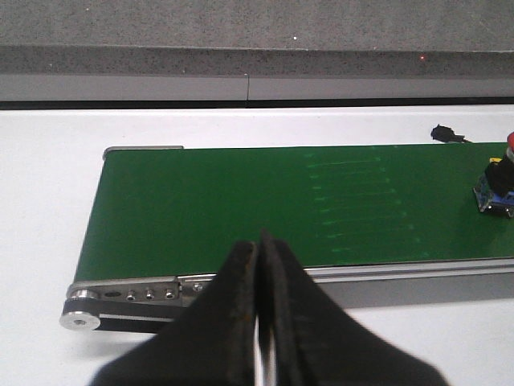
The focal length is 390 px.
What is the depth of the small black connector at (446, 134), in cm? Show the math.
Physical size ~ 5.0 cm
Endpoints: (432, 131), (467, 140)
Size in pixels = sqrt((467 - 432)**2 + (140 - 131)**2) = 36 px
Distance from the camera = focal length * physical size / size in pixels = 390 * 5.0 / 36 = 54.2 cm
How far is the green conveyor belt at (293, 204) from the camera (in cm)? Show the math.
Physical size ~ 35.9 cm
Endpoints: (92, 216), (473, 194)
Size in pixels = sqrt((473 - 92)**2 + (216 - 194)**2) = 382 px
Distance from the camera = focal length * physical size / size in pixels = 390 * 35.9 / 382 = 36.7 cm
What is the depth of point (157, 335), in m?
0.065
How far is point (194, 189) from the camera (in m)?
0.374
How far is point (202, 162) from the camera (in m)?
0.401
